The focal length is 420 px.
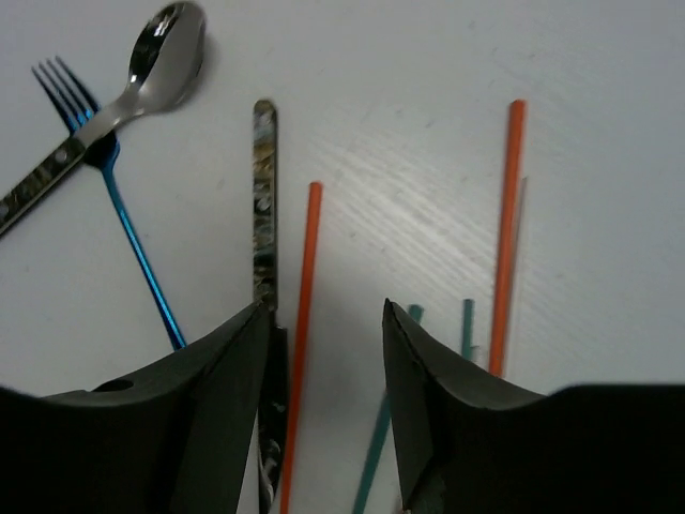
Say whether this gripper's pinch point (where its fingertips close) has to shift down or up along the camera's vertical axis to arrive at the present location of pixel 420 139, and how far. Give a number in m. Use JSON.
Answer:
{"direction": "up", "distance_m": 0.084}

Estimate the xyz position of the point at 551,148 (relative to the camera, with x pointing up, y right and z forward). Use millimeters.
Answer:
(63, 114, 226)

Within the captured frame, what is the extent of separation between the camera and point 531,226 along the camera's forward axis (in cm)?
22.7

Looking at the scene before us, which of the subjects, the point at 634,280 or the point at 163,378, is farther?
the point at 634,280

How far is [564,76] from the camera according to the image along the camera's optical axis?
8.87 inches

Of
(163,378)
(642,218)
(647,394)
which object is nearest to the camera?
(647,394)

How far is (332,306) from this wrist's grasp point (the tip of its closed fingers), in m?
0.084

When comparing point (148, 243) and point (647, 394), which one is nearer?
point (647, 394)

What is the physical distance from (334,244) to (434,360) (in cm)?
14.7

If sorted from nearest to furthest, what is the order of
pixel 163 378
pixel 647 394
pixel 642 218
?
pixel 647 394
pixel 163 378
pixel 642 218

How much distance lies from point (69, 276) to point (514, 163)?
0.260m

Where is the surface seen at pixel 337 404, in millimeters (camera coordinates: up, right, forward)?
(-79, -3, 234)

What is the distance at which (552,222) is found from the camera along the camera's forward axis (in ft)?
0.744

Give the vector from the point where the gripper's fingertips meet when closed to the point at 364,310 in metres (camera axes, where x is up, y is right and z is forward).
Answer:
(-0.009, 0.018, 0.083)

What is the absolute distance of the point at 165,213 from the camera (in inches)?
9.34

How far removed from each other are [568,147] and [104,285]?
0.272 metres

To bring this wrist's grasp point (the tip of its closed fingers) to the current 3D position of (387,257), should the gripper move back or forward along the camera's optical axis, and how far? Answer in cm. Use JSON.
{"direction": "forward", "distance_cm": 8.2}

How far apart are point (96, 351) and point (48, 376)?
3.3cm

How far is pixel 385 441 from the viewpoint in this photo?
23.2 cm

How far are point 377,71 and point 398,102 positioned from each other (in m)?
0.021

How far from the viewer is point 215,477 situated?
86mm

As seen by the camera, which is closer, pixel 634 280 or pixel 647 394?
pixel 647 394

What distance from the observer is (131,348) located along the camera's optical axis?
24.0 cm

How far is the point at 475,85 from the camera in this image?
22.8cm

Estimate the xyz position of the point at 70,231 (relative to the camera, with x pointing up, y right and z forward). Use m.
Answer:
(0.018, -0.158, 0.240)

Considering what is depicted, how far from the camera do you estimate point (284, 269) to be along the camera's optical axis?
234mm

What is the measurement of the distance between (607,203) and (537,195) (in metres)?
0.038
